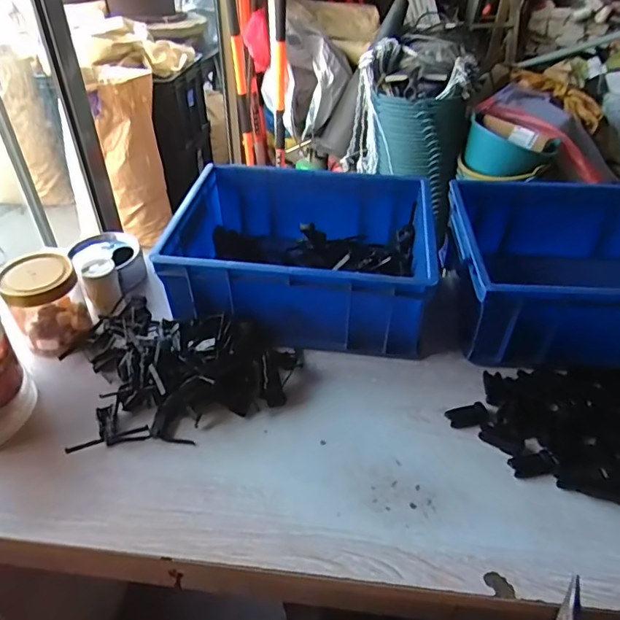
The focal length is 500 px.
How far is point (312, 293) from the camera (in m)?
0.65
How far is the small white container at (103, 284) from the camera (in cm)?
68.7
